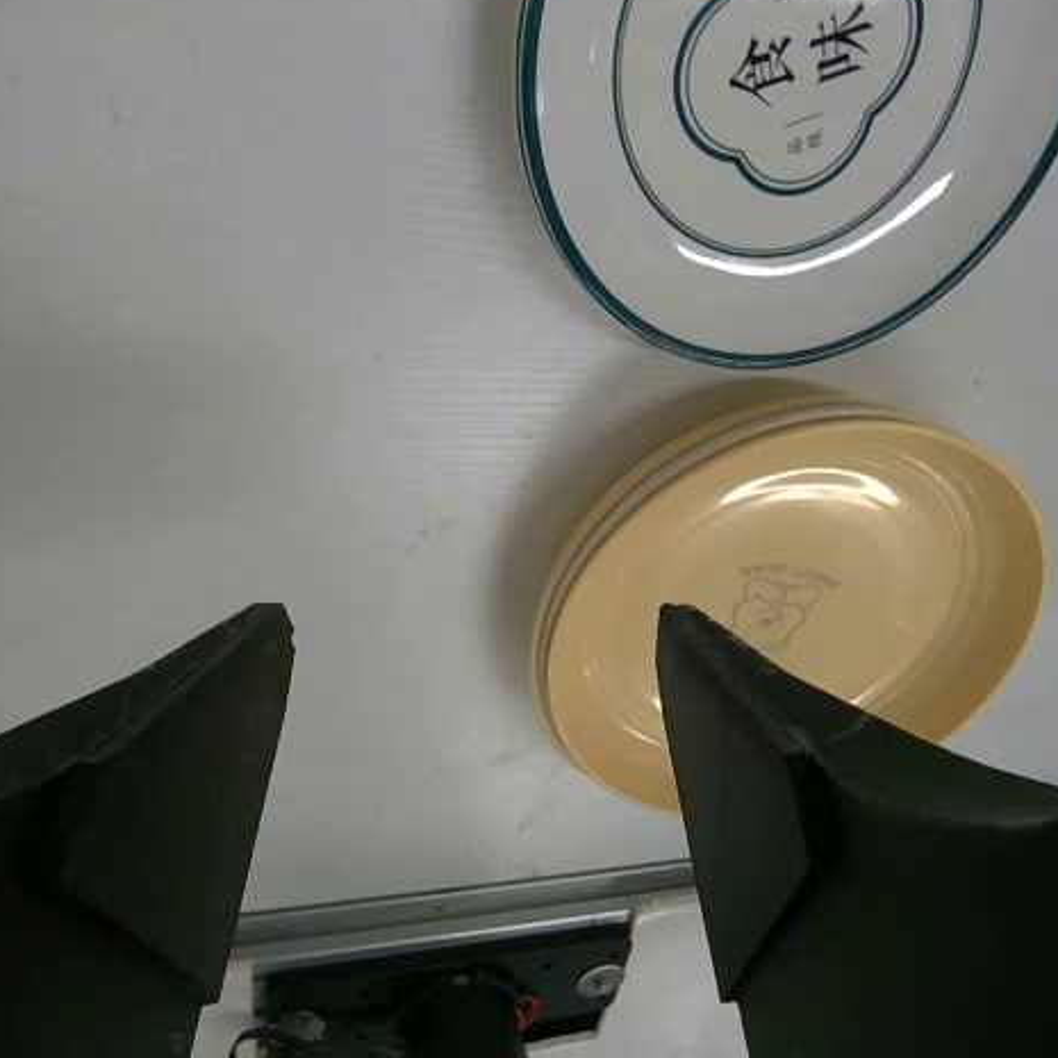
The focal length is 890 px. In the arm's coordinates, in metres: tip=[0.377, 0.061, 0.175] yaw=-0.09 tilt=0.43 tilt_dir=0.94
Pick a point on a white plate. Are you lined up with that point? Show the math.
White plate: pixel (777, 153)
Where the gripper would land: (369, 337)
Offset right in the picture ≈ 0.130 m
Offset up in the picture ≈ 0.051 m
Picture right, in the arm's axes = (cos(yaw), sin(yaw)) = (cos(-0.09), sin(-0.09)) = (0.996, -0.090)
Picture up, in the arm's axes = (-sin(yaw), cos(yaw)) = (0.090, 0.996)
Move = offset right × picture right + offset up × picture up = 0.130 × (0.996, -0.090) + 0.051 × (0.090, 0.996) = (0.134, 0.039) m
Goal = tip + move = (0.377, 0.061) + (0.134, 0.039) = (0.511, 0.100) m
Length of the move = √(0.134² + 0.039²) = 0.140 m
Lined up (within 0.02 m)? 0.140 ≥ 0.02, so no
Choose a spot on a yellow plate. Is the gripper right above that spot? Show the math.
Yellow plate: pixel (872, 551)
Where the gripper would land: (369, 337)
Offset right in the picture ≈ 0.198 m
Offset up in the picture ≈ -0.106 m
Picture right, in the arm's axes = (cos(yaw), sin(yaw)) = (cos(-0.09), sin(-0.09)) = (0.996, -0.090)
Picture up, in the arm's axes = (-sin(yaw), cos(yaw)) = (0.090, 0.996)
Move = offset right × picture right + offset up × picture up = 0.198 × (0.996, -0.090) + (-0.106) × (0.090, 0.996) = (0.188, -0.123) m
Goal = tip + move = (0.377, 0.061) + (0.188, -0.123) = (0.565, -0.062) m
Length of the move = √(0.188² + (-0.123)²) = 0.225 m
Lined up (within 0.02 m)? 0.225 ≥ 0.02, so no
